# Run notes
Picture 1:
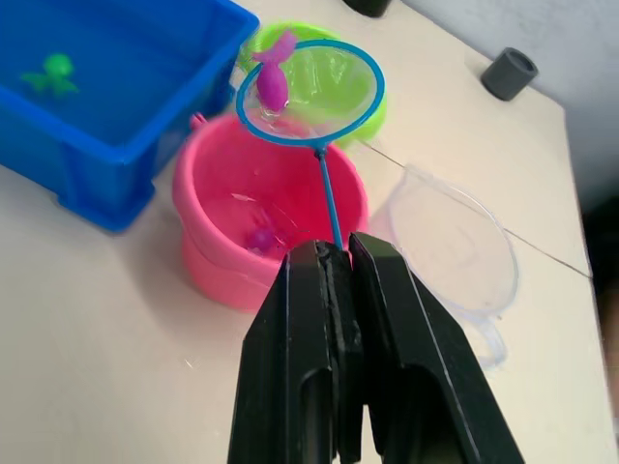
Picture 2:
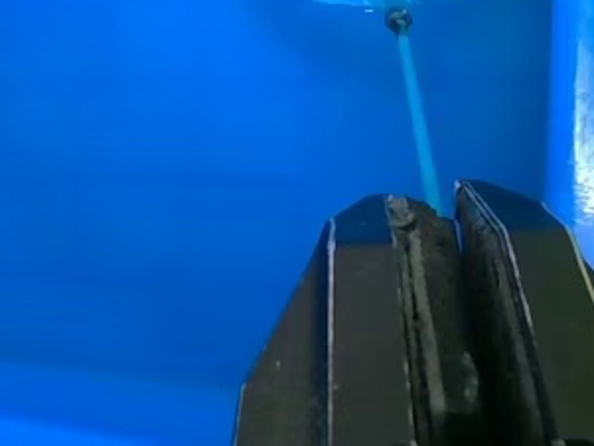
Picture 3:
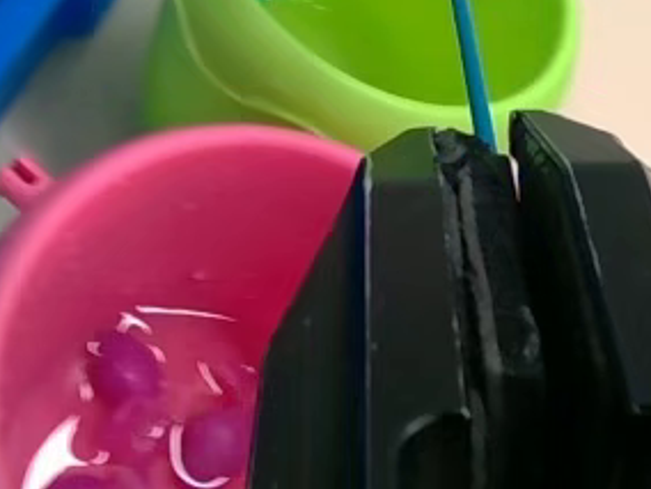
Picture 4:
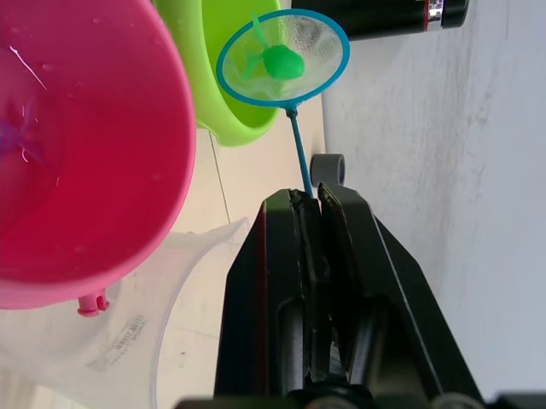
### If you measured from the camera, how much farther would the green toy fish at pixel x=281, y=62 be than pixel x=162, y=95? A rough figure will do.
0.03 m

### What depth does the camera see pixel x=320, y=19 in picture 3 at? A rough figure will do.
0.28 m

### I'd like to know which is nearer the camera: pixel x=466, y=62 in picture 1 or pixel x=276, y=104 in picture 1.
Pixel x=276, y=104 in picture 1

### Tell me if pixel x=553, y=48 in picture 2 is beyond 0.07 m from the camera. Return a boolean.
True

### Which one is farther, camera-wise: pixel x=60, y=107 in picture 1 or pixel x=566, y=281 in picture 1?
Pixel x=566, y=281 in picture 1

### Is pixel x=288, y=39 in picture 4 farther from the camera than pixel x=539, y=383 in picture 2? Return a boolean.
True

